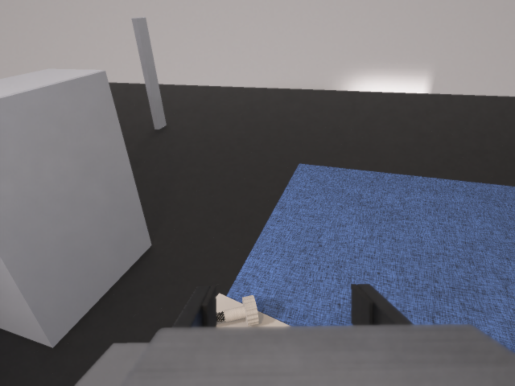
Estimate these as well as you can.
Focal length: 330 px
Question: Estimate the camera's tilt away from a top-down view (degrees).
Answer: ~60 deg.

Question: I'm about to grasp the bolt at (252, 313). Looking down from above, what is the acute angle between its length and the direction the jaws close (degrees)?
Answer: ~13 deg.

